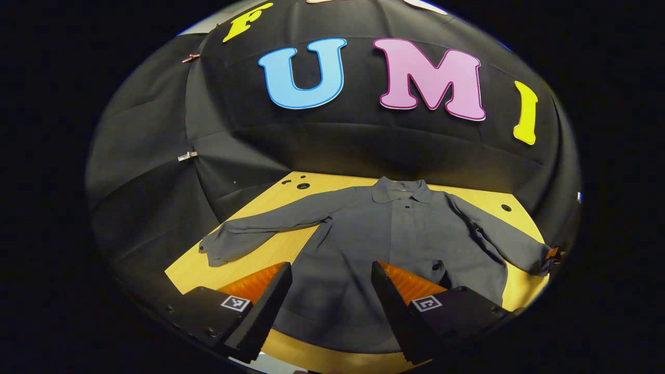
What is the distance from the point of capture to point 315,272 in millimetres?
290

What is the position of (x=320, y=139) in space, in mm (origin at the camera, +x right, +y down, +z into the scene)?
(-43, -217, 591)

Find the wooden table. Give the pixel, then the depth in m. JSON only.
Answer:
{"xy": [260, 255], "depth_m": 0.341}

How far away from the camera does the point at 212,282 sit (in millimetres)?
247

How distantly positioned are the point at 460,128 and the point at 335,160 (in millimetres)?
485

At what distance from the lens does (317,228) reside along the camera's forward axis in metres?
0.42

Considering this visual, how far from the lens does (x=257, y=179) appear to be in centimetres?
78.3

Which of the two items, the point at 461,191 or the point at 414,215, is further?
the point at 461,191

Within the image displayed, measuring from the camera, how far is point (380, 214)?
442 millimetres

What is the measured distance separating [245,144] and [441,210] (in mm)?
851

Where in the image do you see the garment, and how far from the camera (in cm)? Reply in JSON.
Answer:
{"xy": [384, 249], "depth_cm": 32.7}

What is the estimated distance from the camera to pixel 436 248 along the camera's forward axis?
0.981 feet

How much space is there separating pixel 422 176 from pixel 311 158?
448mm

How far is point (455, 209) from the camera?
38.8 cm

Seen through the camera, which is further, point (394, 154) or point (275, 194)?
point (275, 194)

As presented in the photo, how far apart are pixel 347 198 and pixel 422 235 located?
10.44 inches

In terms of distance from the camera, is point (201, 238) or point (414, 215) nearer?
point (414, 215)

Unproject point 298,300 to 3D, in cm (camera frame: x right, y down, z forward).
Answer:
(-5.8, 21.9, 22.9)

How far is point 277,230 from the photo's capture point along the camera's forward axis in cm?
41.5
